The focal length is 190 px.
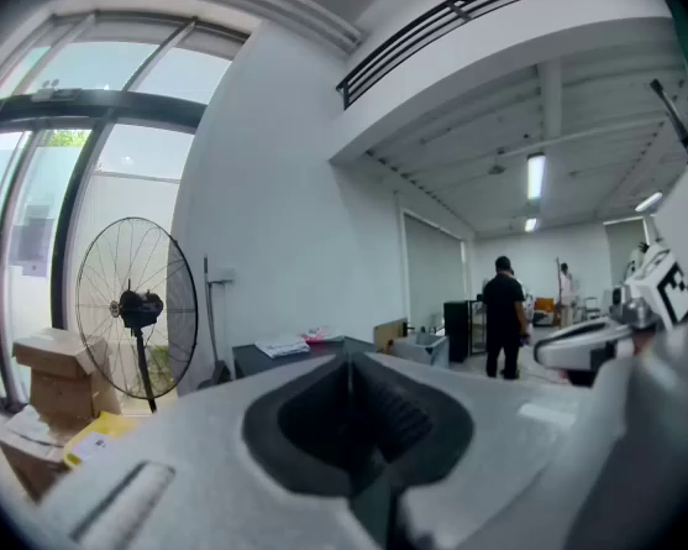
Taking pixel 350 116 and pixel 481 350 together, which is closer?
pixel 350 116

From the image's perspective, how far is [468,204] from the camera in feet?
10.78

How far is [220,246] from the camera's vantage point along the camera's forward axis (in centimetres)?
108.3

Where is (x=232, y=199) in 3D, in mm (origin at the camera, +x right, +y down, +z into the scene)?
(-787, -522, 1131)

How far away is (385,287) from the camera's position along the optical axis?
2194 mm

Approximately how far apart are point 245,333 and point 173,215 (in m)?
0.90

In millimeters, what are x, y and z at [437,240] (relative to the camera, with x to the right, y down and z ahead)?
(2080, -743, 3819)

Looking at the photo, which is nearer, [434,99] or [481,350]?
[434,99]

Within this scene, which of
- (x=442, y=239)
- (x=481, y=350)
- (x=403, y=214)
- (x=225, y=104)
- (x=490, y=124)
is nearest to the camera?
(x=225, y=104)

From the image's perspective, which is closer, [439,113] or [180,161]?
[180,161]

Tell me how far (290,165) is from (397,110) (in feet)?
3.23

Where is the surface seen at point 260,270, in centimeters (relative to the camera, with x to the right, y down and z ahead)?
(-59.6, -3.0, 125.4)

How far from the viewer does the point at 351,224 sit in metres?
1.88

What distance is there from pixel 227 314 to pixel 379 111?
188.1 cm

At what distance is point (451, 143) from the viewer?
1662mm

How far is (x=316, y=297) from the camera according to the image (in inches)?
61.33

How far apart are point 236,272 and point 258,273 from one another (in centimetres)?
15.5

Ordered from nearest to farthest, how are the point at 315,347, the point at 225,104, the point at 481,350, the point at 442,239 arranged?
the point at 315,347 → the point at 225,104 → the point at 481,350 → the point at 442,239

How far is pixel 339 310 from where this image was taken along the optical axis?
1702 millimetres

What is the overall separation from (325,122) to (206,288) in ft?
6.72

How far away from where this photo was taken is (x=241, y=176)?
1166mm

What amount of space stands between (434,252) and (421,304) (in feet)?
3.93

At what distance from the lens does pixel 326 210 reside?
1671 mm
